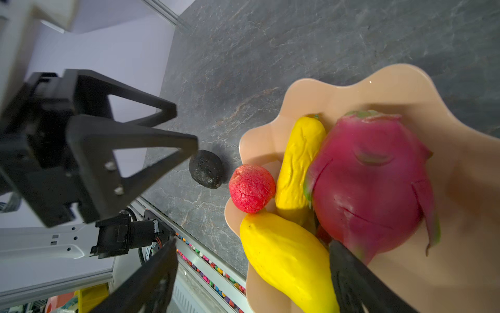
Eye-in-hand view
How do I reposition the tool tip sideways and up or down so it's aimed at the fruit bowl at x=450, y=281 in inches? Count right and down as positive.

[+5.7, +1.9]

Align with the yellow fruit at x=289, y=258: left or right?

right

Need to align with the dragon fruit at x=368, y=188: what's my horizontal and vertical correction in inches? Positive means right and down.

[+3.1, -0.5]

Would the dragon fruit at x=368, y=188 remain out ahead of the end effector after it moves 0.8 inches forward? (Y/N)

Y.

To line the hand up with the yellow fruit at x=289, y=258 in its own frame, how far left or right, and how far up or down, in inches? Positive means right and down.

[+1.2, +2.0]

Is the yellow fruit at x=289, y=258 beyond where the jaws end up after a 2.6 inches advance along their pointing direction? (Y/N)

N.

